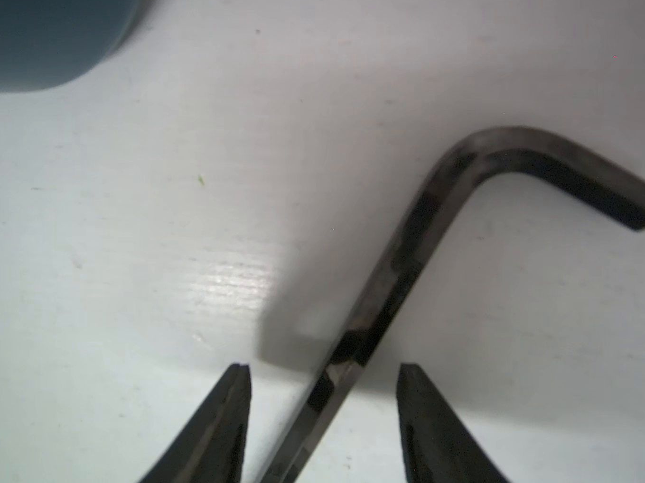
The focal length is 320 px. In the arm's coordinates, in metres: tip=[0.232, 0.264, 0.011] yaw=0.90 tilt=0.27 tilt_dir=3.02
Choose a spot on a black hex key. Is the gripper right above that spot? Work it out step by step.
Black hex key: pixel (402, 257)
Where the gripper would land: (320, 365)
Error right in the image ~ 0.023 m
Error up in the image ~ 0.037 m
Image right, in the arm's axes = (cos(yaw), sin(yaw)) = (cos(0.90), sin(0.90)) = (0.622, 0.783)
Image up, in the arm's axes = (-sin(yaw), cos(yaw)) = (-0.783, 0.622)
Move = error right * image right + error up * image up = 0.023 * (0.622, 0.783) + 0.037 * (-0.783, 0.622) = (-0.015, 0.041) m
Goal = tip + move = (0.232, 0.264) + (-0.015, 0.041) = (0.217, 0.305) m
Distance to move = sqrt((-0.015)**2 + 0.041**2) = 0.044 m
Lined up (within 0.02 m)? 0.044 >= 0.02, so no
